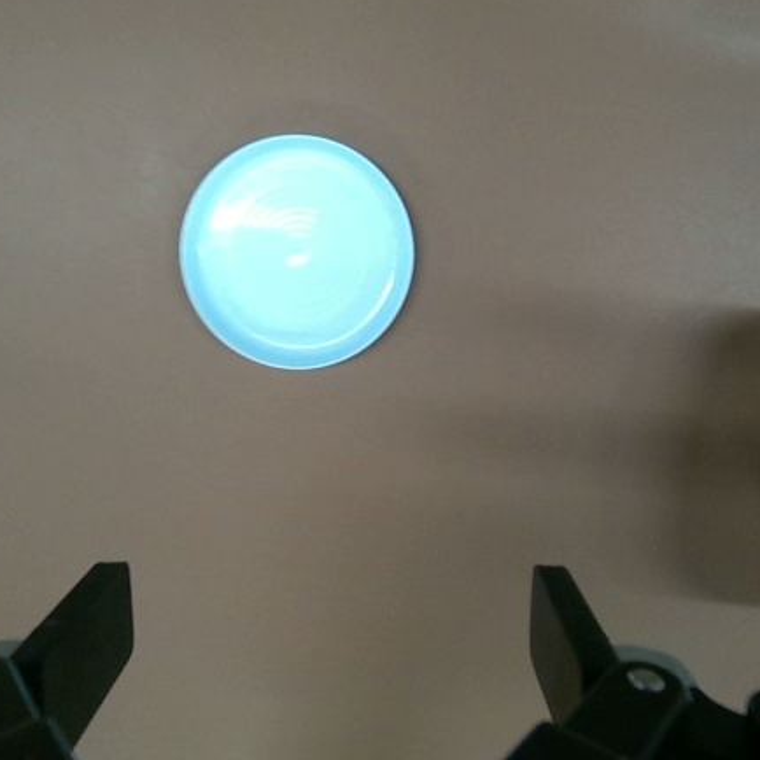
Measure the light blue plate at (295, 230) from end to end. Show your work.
Actual size ≈ 18.5 cm
Endpoints: (214, 169), (378, 334)
Size in the image = √((378 − 214)² + (334 − 169)²) = 233 px
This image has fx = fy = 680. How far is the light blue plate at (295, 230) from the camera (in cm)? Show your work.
Distance = focal length × actual size / size in the image = 680 × 18.5 / 233 = 54.0 cm
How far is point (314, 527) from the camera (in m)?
0.589
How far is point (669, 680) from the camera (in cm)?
10.4
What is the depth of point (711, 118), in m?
0.535
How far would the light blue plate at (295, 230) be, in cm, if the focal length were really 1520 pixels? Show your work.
Distance = focal length × actual size / size in the image = 1520 × 18.5 / 233 = 120.7 cm
